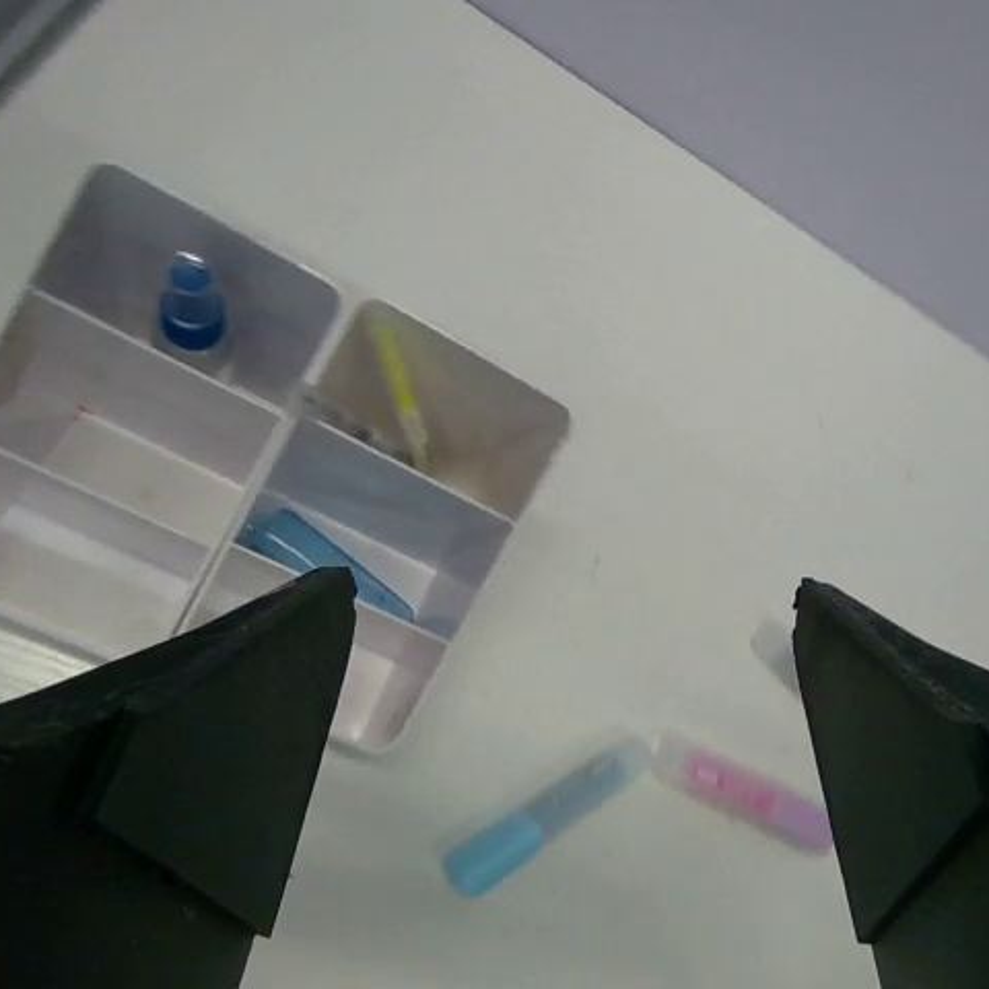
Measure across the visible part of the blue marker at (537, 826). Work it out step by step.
Real span ~ 12.6 cm
Opposite edges: (450, 883), (650, 753)
Span in the image = sqrt((650 - 450)**2 + (883 - 753)**2) = 239 px
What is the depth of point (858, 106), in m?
0.509
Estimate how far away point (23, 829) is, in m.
0.066
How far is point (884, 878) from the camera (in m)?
0.099
